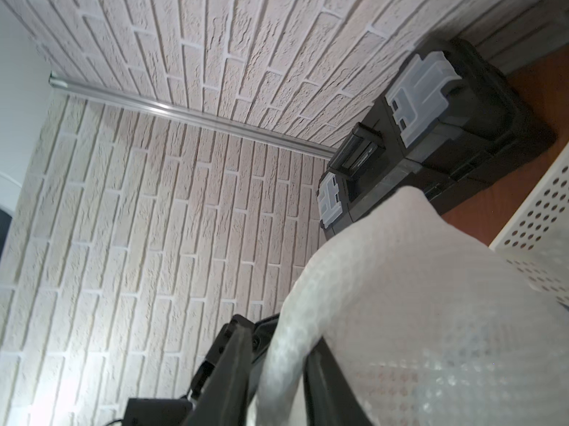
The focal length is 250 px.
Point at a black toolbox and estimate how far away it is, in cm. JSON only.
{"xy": [449, 130], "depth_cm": 34.1}
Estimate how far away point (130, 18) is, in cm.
49.0
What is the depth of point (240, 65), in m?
0.58
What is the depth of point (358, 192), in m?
0.53
